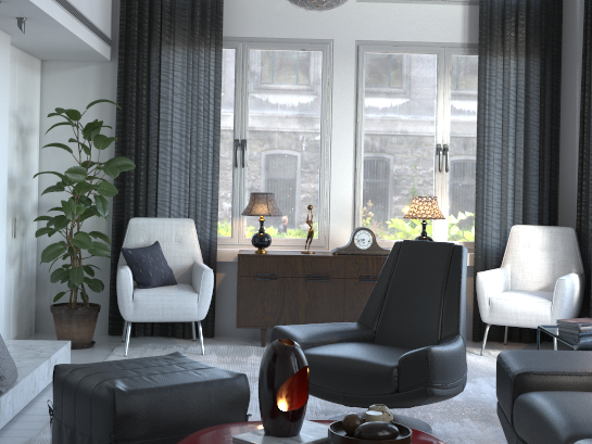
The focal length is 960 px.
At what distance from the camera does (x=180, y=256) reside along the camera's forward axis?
6.44 metres

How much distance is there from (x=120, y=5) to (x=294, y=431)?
4.39m

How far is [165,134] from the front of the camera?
658 centimetres

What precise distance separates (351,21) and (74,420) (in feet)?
13.1

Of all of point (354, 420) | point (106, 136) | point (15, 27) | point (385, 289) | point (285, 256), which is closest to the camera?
point (354, 420)

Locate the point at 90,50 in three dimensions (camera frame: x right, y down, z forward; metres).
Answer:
(-1.30, -1.09, 6.06)

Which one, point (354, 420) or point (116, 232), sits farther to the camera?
point (116, 232)

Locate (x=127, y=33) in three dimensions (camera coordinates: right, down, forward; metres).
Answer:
(-1.15, -1.30, 6.56)

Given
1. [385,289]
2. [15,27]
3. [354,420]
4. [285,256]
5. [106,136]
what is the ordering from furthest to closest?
1. [106,136]
2. [285,256]
3. [15,27]
4. [385,289]
5. [354,420]

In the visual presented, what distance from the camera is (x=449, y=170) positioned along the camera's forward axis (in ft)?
22.2

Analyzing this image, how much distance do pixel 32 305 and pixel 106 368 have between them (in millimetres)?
3184

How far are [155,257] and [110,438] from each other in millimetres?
2885

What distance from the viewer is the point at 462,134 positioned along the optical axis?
677 cm

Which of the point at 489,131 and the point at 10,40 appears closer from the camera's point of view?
the point at 10,40

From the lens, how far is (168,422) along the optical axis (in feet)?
11.2

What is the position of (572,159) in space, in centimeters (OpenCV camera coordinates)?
(196, -45, 678)

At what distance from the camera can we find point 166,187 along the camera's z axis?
660cm

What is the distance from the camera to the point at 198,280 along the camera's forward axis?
19.8 ft

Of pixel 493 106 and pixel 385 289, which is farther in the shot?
pixel 493 106

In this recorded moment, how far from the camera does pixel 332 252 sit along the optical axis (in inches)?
251

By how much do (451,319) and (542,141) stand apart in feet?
8.78

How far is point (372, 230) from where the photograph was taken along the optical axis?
6784mm

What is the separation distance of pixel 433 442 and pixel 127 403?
105 cm
